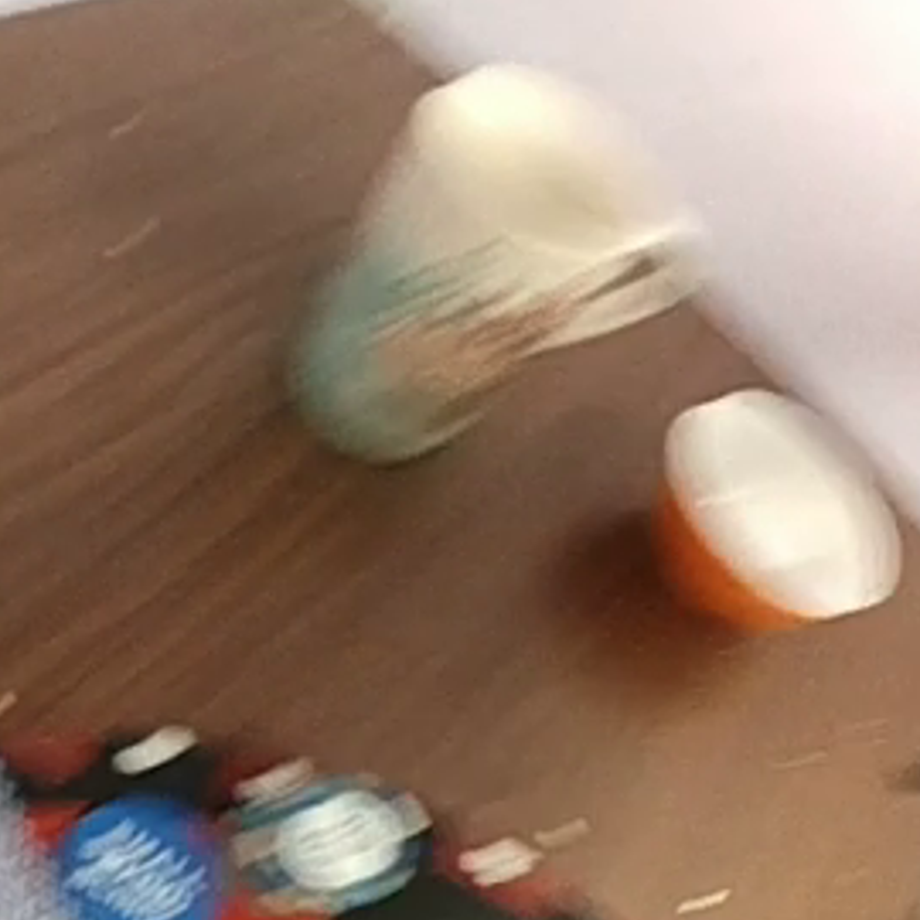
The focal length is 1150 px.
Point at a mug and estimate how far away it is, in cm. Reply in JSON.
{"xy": [516, 233], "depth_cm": 37.9}
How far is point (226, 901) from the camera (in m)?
0.318
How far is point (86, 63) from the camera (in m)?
0.519
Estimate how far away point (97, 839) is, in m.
0.308
